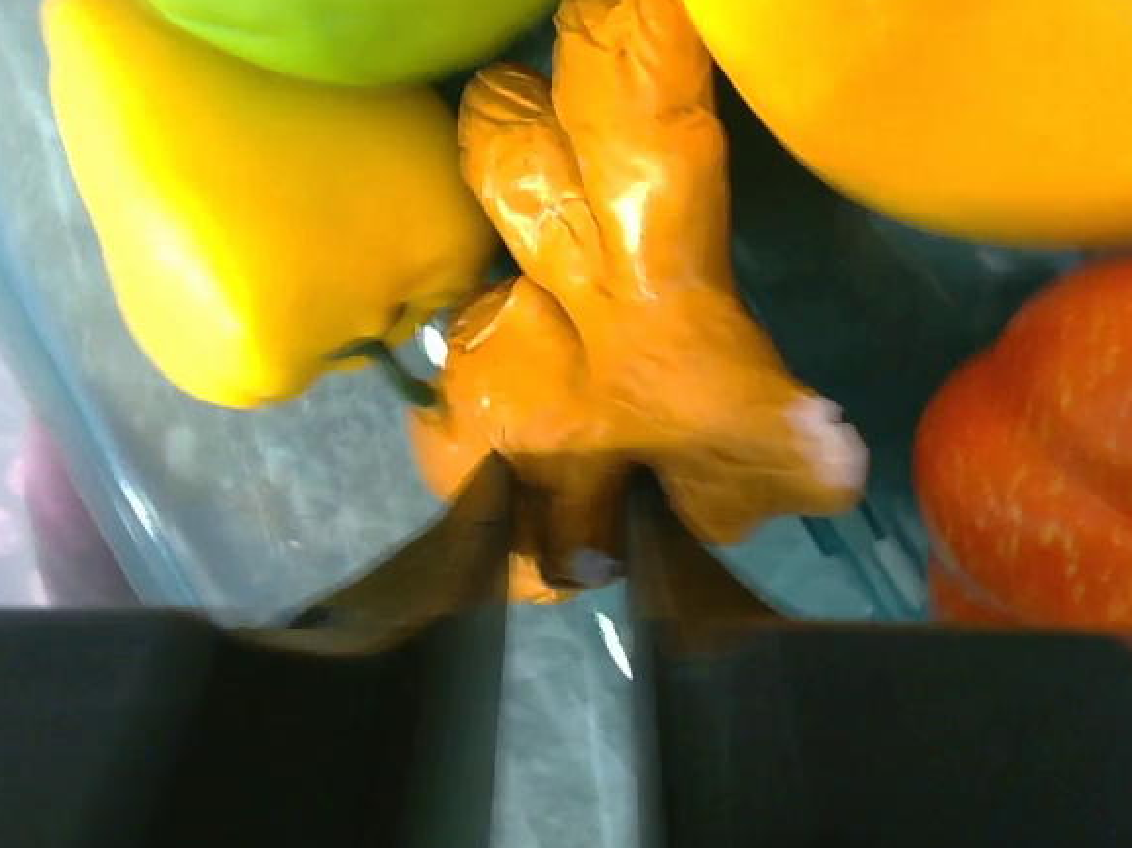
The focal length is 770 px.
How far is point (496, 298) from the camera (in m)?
0.14
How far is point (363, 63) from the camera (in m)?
0.11
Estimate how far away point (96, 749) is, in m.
0.03
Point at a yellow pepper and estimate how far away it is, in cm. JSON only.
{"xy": [284, 220], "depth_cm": 12.3}
